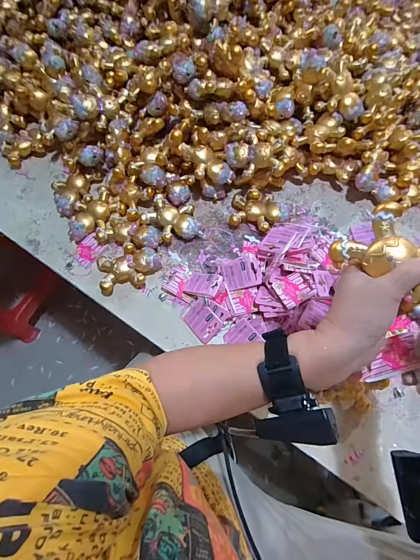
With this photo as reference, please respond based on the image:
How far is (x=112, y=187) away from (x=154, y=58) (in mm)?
268

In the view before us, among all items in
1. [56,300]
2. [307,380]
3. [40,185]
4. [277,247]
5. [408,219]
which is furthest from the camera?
[56,300]

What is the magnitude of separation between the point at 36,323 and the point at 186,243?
997 mm

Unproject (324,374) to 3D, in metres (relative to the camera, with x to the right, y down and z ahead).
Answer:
(0.102, 0.084, 0.256)

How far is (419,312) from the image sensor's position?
244mm

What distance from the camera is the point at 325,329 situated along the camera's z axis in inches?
10.26

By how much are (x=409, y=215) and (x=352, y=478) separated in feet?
1.494

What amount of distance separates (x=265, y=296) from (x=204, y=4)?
602 mm

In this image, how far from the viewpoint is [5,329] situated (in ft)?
3.667

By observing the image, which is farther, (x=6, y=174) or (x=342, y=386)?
(x=6, y=174)

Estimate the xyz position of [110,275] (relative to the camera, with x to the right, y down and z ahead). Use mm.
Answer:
(-173, -7, 497)

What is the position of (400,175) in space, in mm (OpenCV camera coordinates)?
(355, -195, 535)

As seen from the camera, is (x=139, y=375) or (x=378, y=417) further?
(x=378, y=417)

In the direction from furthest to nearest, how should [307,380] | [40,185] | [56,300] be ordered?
1. [56,300]
2. [40,185]
3. [307,380]

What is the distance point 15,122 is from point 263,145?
1.754 feet

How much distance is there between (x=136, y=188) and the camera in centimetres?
55.0

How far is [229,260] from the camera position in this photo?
49.2 centimetres

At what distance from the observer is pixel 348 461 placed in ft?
1.321

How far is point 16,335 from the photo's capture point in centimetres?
117.0

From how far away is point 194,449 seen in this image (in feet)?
1.227

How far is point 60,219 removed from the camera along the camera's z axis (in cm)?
56.4

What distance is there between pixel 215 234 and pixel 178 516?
42.6cm

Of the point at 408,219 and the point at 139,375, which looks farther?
the point at 408,219
